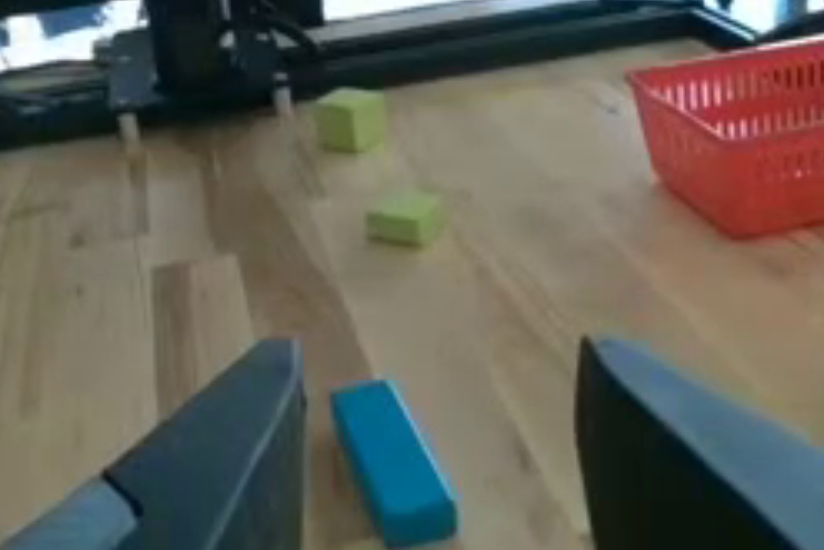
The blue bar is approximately 2.7 centimeters in width.
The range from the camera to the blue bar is 36.1 centimeters.
